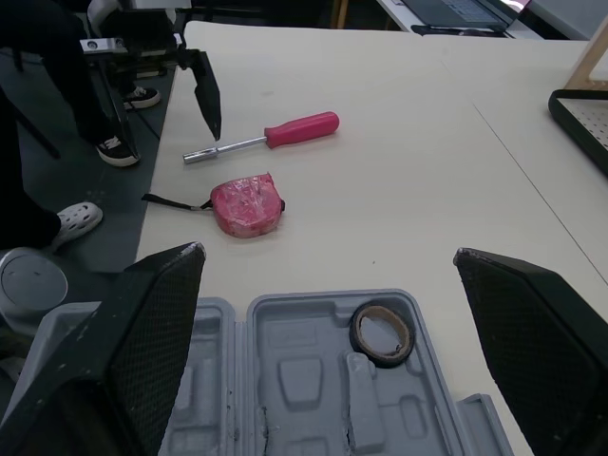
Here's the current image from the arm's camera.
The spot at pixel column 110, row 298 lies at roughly 7cm from the camera.
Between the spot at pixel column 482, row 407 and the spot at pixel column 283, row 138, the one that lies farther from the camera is the spot at pixel column 283, row 138.
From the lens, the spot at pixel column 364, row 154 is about 40cm away.
